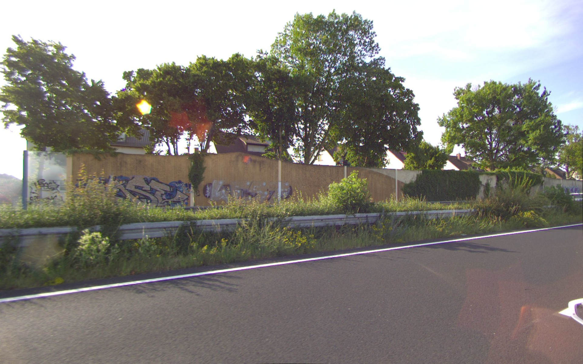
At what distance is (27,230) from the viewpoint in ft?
16.5

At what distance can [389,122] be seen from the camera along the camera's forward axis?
28737 mm

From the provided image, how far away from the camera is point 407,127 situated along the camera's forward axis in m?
32.3

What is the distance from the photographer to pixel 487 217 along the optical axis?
11.7 meters

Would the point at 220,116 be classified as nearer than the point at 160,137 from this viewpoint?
No

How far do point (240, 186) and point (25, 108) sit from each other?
11942 mm

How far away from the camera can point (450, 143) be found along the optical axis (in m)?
47.3

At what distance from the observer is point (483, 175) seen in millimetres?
35147

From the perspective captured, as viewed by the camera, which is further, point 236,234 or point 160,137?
point 160,137

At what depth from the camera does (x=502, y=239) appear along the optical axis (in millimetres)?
8286

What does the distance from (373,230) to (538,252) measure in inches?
147

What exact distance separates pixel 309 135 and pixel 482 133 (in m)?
35.1

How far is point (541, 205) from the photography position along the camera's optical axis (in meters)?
13.0

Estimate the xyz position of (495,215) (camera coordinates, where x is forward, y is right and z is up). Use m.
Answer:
(12.22, 8.26, -1.22)

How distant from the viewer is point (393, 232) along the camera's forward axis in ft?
27.5

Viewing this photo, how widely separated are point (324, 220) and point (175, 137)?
1672 centimetres

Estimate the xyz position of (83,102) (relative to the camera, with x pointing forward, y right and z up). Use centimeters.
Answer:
(1703, -1198, 445)

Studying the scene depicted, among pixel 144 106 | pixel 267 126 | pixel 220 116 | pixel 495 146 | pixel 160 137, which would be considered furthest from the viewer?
pixel 495 146

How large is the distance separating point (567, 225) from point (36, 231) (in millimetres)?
16185

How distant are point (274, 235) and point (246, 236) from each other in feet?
2.33

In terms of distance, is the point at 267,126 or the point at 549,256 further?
the point at 267,126

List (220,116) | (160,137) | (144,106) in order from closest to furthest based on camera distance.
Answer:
1. (144,106)
2. (160,137)
3. (220,116)

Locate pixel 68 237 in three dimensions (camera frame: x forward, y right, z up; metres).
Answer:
(5.30, -4.00, -0.90)
